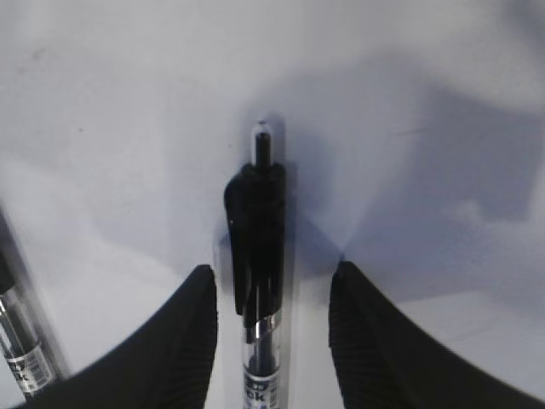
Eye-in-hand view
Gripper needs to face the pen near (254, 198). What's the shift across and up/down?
0.2 inches left and 1.1 inches up in the tool frame.
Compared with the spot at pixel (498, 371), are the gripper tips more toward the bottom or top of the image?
The gripper tips are closer to the top edge than the spot at pixel (498, 371).
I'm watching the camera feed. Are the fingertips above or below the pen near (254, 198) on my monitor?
The fingertips appear below the pen near (254, 198) in the 2D image.
